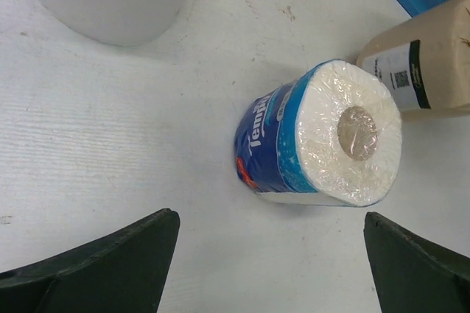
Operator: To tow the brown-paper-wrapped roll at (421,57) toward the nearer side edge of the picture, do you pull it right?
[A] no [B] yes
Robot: [B]
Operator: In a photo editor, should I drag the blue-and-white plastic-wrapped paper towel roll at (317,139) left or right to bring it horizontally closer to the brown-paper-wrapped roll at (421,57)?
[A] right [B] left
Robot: [A]
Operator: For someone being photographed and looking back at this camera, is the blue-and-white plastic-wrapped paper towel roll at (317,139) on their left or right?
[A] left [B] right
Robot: [A]
